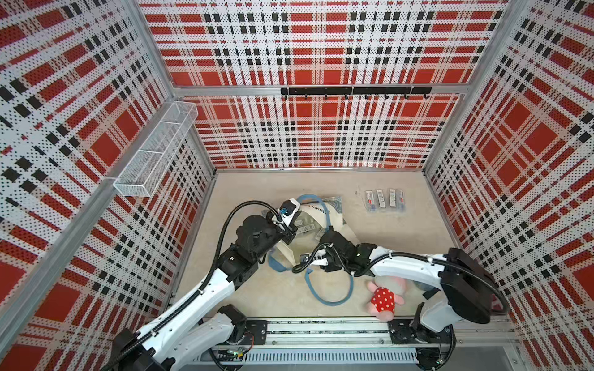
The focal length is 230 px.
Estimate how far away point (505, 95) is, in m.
0.773
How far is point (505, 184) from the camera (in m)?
0.778
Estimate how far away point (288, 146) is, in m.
1.179
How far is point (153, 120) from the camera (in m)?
0.805
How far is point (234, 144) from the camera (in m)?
1.155
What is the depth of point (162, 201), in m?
0.875
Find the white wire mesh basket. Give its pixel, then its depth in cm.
(141, 177), 69.4 cm
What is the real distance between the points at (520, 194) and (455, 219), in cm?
34.7
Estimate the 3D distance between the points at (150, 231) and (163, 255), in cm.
12.4
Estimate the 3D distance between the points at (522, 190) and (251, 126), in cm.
105.7
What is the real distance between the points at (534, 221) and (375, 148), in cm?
69.5
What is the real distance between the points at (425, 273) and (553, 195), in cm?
48.1
